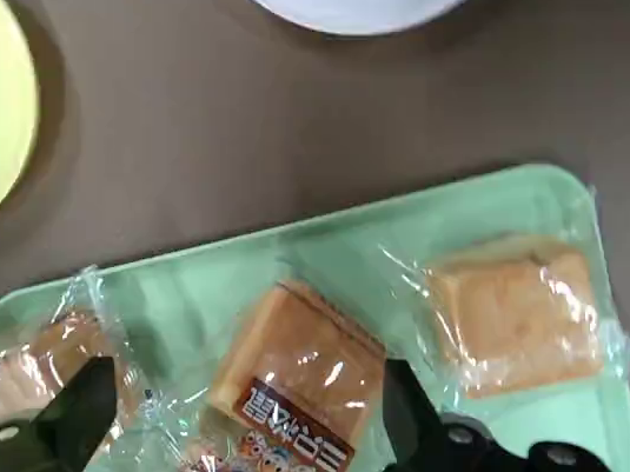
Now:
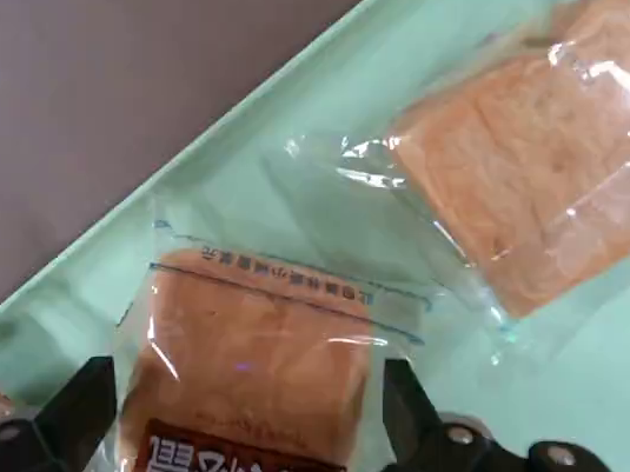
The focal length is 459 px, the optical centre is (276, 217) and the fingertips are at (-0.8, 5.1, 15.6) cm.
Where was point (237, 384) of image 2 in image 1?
[307, 374]
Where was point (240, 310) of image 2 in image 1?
[320, 332]
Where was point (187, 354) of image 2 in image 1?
[284, 345]
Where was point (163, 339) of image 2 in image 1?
[273, 330]
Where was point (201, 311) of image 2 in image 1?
[300, 323]
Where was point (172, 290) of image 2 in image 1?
[287, 304]
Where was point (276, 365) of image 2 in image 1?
[330, 371]
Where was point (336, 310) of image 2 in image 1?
[373, 353]
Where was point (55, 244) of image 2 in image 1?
[180, 238]
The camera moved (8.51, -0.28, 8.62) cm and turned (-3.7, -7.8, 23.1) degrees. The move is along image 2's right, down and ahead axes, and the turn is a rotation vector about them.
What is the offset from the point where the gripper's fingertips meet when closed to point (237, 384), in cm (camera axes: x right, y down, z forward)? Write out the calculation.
Match in image 1: (307, 374)
Lens distortion: small
Corrected for the turn = (307, 374) rotated by (3.7, 7.8, -23.1) degrees = (422, 309)
Parallax in x = 422 − 237 = 185 px
Pixels from centre = 422 − 276 = 146 px
Depth = (focal length × move right − pixels from centre × move ahead) ÷ parallax = (459 × 8.51 − 146 × 8.62) ÷ 185 = (3906.09 − 1258.52) ÷ 185 = 2647.57 ÷ 185 = 14.3 cm
Right of the camera = (x − centre x) × depth ÷ focal length = (237 − 276) × 14.3 ÷ 459 = -1.2 cm
Down from the camera = (y − centre y) × depth ÷ focal length = (384 − 217) × 14.3 ÷ 459 = 5.2 cm
Offset = (right, down, depth) − fingertips = (-1.2, 5.2, 14.3) − (-0.8, 5.1, 15.6) = (-0.4, 0.1, -1.3) cm
Between the fingers? yes
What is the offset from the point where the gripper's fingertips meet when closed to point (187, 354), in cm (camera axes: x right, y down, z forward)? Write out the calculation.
Match in image 1: (284, 345)
Lens distortion: small
Corrected for the turn = (284, 345) rotated by (3.7, 7.8, -23.1) degrees = (389, 291)
Parallax in x = 389 − 187 = 202 px
Pixels from centre = 389 − 276 = 113 px
Depth = (focal length × move right − pixels from centre × move ahead) ÷ parallax = (459 × 8.51 − 113 × 8.62) ÷ 202 = (3906.09 − 974.06) ÷ 202 = 2932.03 ÷ 202 = 14.5 cm
Right of the camera = (x − centre x) × depth ÷ focal length = (187 − 276) × 14.5 ÷ 459 = -2.8 cm
Down from the camera = (y − centre y) × depth ÷ focal length = (354 − 217) × 14.5 ÷ 459 = 4.3 cm
Offset = (right, down, depth) − fingertips = (-2.8, 4.3, 14.5) − (-0.8, 5.1, 15.6) = (-2.0, -0.8, -1.1) cm
Between the fingers? yes
